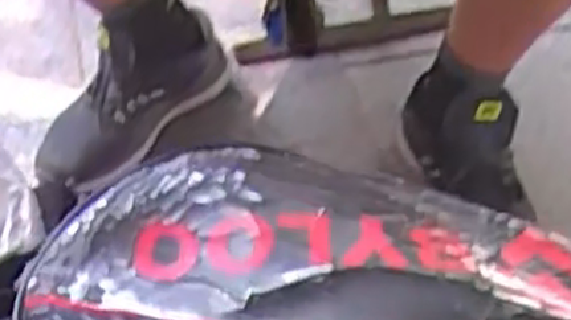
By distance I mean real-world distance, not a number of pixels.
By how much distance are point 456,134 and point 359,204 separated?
66.3cm

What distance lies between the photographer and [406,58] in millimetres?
1556

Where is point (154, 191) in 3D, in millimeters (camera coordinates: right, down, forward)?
(-61, 15, 489)

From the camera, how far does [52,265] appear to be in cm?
46.9

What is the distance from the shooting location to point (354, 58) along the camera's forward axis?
1.61 m

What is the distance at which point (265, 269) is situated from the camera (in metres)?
0.45

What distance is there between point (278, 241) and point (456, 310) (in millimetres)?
78

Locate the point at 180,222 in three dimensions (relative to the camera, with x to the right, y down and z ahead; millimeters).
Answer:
(-48, 29, 481)

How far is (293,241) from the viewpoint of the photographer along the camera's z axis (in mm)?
458

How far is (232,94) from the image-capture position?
141.2 centimetres

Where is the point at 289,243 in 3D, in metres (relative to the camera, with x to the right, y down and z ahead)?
(0.001, 0.036, 0.452)

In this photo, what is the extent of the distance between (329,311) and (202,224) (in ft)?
0.26

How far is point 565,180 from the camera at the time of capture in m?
1.18

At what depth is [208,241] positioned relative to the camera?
46.7cm

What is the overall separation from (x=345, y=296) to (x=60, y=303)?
0.400ft

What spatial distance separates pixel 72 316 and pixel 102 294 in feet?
0.08

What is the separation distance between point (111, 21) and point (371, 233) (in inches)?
32.26

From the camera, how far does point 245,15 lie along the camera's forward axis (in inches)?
64.73
